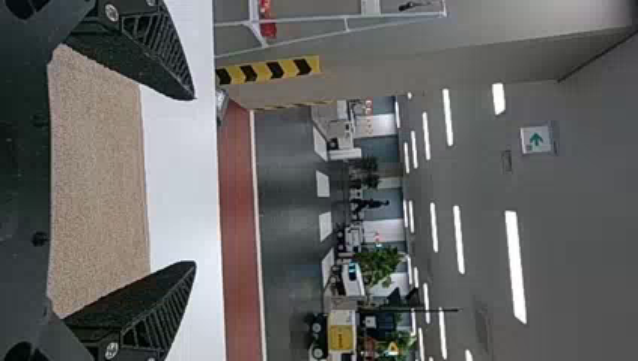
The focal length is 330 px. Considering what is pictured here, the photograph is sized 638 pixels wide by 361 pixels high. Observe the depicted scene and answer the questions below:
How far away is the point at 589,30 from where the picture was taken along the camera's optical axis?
6.302ft

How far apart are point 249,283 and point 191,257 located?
267.6 cm

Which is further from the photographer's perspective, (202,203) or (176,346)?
(202,203)

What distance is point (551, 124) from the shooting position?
9.353 feet

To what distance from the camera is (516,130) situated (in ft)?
11.56

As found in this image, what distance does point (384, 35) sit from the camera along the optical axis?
210.6 centimetres

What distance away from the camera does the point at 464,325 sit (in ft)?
20.27

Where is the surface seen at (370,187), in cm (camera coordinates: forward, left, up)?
(1103.4, -158.2, -27.6)

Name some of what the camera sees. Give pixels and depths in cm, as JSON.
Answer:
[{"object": "towel", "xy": [101, 181], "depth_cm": 31.8}]

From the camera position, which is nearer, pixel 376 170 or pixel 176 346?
pixel 176 346

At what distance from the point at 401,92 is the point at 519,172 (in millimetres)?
1775

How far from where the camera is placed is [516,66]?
2.38 metres

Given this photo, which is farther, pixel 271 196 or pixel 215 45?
pixel 271 196

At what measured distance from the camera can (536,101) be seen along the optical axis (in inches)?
121.19

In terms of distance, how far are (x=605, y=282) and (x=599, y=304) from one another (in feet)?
0.67

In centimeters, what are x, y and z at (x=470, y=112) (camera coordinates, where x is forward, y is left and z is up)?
(507.7, -228.2, 104.7)

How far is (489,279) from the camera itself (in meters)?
4.70

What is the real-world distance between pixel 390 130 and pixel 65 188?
10.88 m
